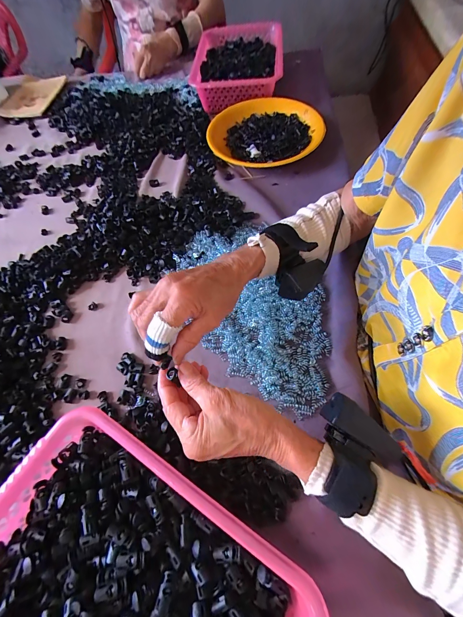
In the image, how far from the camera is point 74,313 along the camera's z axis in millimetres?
440

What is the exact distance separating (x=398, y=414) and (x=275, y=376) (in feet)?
0.478

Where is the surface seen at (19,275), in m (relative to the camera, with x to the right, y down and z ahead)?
(-0.373, -0.059, 0.463)

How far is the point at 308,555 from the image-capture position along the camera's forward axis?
26.5 centimetres

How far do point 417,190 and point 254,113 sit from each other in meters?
0.535

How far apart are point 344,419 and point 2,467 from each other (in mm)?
409

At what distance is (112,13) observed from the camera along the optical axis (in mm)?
896

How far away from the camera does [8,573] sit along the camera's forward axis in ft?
0.827

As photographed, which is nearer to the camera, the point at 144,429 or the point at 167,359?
the point at 167,359

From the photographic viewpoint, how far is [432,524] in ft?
0.649

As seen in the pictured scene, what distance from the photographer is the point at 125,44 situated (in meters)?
0.894

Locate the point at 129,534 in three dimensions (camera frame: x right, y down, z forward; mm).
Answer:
(-97, 216, 252)

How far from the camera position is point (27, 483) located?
272 mm

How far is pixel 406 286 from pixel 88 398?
1.382 feet

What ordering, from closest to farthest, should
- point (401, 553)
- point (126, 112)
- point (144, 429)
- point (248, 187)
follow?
point (401, 553), point (144, 429), point (248, 187), point (126, 112)

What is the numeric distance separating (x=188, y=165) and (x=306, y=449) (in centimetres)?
58.8

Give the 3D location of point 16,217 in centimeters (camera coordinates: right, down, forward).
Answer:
(-46.6, -19.8, 57.2)

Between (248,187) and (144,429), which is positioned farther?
(248,187)

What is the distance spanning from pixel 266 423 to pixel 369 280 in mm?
245

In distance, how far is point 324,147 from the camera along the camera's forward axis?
0.535 metres

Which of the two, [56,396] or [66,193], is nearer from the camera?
[56,396]

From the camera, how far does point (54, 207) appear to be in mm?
580

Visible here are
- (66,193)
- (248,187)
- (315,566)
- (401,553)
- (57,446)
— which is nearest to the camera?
(401,553)
